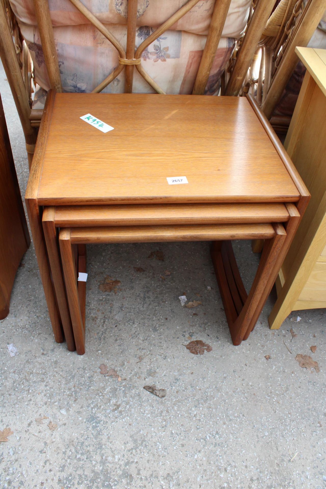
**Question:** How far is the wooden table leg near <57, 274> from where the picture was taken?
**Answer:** 122 centimetres

